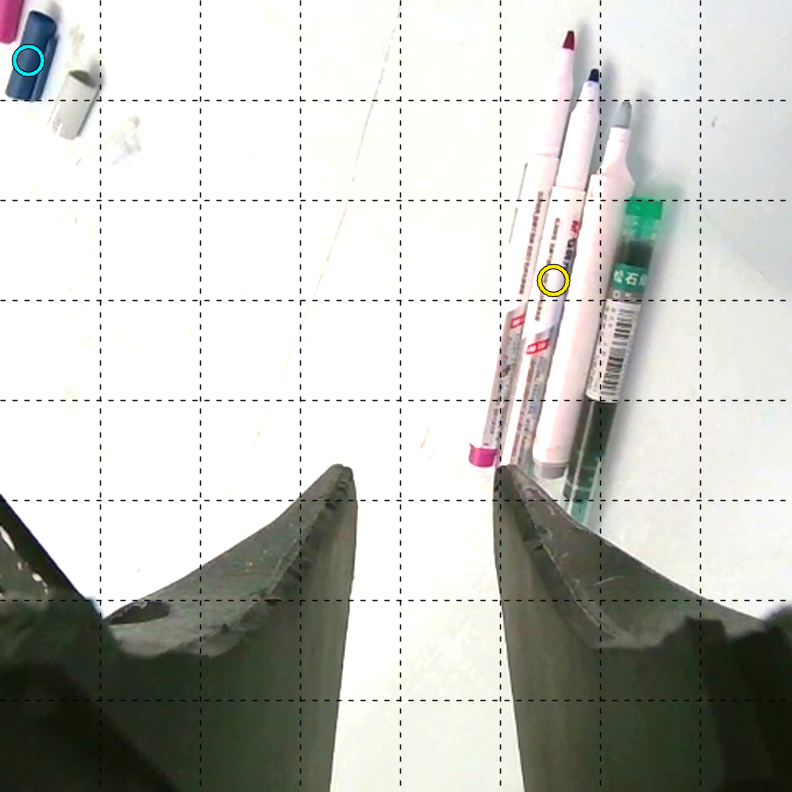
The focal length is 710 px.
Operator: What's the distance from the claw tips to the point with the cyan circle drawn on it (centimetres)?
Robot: approx. 30.3 cm
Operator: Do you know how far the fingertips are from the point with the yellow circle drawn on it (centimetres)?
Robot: approx. 8.9 cm
